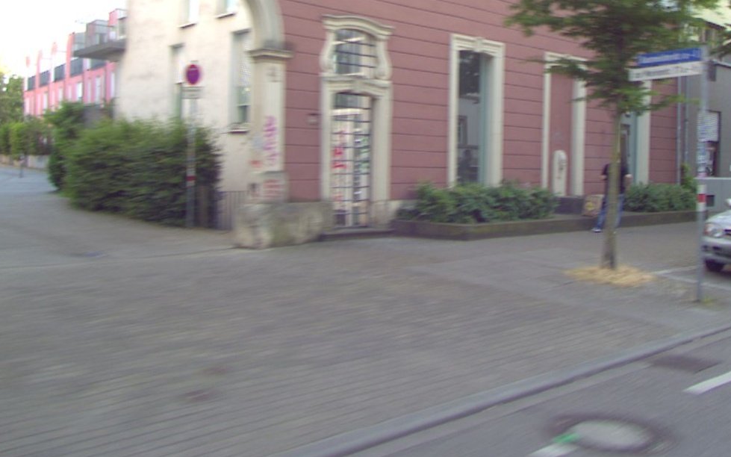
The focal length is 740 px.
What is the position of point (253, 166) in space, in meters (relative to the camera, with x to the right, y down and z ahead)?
(-1.84, -0.99, 12.09)

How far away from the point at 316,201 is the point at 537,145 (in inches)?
254

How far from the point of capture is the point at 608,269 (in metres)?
9.98

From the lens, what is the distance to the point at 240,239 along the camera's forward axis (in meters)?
11.9

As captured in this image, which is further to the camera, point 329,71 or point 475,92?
point 475,92

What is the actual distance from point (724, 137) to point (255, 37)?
57.7 ft

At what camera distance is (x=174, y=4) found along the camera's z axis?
19.3 metres

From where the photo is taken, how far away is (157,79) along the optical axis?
2009cm

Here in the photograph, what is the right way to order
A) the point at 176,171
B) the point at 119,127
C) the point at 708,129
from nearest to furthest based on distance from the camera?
1. the point at 176,171
2. the point at 119,127
3. the point at 708,129

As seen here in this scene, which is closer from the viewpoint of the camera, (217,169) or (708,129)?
(217,169)

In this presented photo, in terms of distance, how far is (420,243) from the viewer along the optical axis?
12.4 metres

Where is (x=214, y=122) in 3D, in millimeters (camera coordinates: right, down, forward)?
(-3702, -2485, 17913)

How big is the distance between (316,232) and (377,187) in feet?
5.53

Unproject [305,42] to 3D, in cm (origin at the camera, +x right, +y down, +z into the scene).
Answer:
(-100, -300, 1224)

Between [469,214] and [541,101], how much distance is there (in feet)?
14.9

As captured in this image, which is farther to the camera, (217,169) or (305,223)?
(217,169)

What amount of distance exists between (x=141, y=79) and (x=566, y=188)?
12.0 metres

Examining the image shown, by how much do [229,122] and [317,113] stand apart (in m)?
5.49

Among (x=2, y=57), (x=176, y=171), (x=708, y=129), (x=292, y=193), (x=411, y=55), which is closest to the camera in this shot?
(x=292, y=193)

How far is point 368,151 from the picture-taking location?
547 inches

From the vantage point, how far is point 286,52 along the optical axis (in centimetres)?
1187

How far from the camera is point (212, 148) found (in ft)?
50.5

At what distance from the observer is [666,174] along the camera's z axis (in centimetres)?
2093
